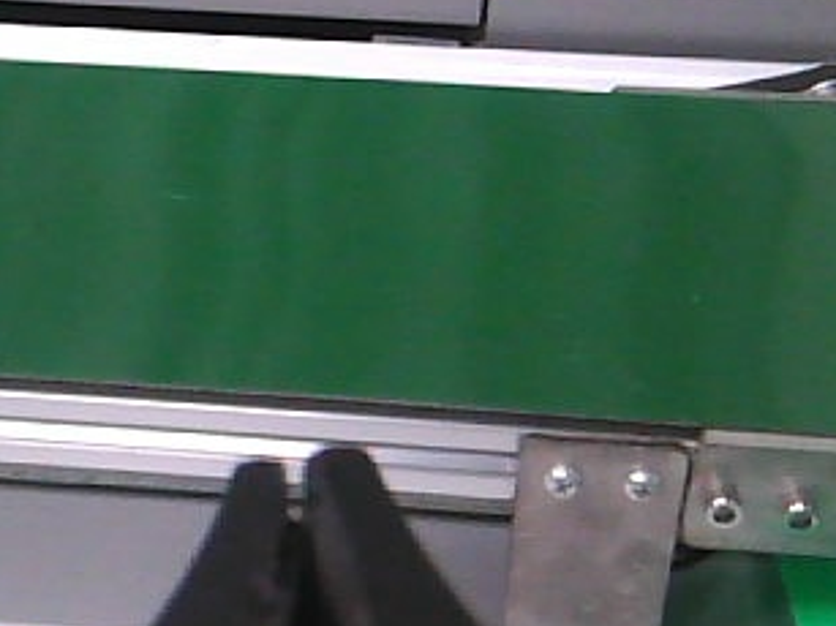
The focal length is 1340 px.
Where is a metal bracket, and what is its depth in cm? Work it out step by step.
Pixel: (595, 502)
Edges: (513, 552), (667, 565)
Apparent size = sqrt((667 - 513)^2 + (565 - 552)^2) = 155 px
Real size: about 3.3 cm
Depth = focal length * real size / apparent size = 1340 * 3.3 / 155 = 28.5 cm
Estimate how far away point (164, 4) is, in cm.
59.4
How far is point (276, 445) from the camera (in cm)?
28.2
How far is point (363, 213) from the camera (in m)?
0.34
